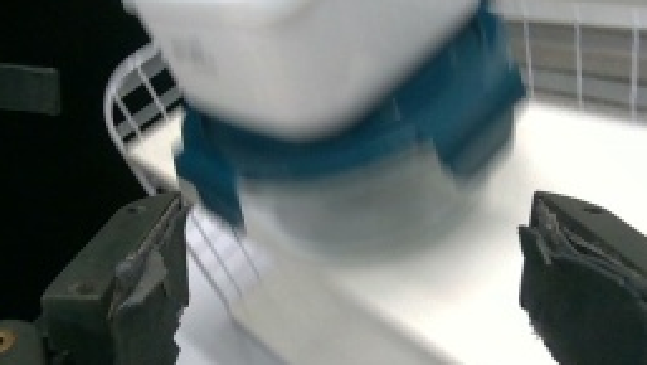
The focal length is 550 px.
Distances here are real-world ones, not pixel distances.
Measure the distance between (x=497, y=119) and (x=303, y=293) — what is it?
0.324 meters

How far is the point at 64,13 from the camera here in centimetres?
108.2

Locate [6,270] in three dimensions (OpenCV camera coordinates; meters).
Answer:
(-0.680, 0.189, 1.144)

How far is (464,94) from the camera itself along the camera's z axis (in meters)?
0.201

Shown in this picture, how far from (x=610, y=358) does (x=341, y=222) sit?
0.138m

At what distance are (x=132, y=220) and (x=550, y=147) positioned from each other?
231mm

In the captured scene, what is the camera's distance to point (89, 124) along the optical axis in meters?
1.164

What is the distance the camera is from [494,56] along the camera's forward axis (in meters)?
0.213

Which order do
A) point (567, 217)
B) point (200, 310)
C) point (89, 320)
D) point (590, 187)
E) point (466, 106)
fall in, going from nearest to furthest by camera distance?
point (89, 320) → point (567, 217) → point (466, 106) → point (590, 187) → point (200, 310)

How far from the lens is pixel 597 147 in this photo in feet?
0.869

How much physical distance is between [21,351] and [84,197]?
4.057 ft

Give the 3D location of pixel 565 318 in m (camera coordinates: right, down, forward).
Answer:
(0.039, 0.022, 0.089)

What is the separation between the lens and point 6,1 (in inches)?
39.73

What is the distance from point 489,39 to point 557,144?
0.258ft

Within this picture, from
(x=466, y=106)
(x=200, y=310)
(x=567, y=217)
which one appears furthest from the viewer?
(x=200, y=310)

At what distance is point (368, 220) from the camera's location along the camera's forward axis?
212 mm

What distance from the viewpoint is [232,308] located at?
506mm

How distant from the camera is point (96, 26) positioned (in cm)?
113.1

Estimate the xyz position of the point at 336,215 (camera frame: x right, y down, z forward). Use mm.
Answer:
(5, 13, 209)

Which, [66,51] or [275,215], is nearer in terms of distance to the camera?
[275,215]

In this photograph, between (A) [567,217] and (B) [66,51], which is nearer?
(A) [567,217]

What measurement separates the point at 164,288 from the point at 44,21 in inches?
45.57

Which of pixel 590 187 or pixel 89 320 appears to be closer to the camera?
pixel 89 320
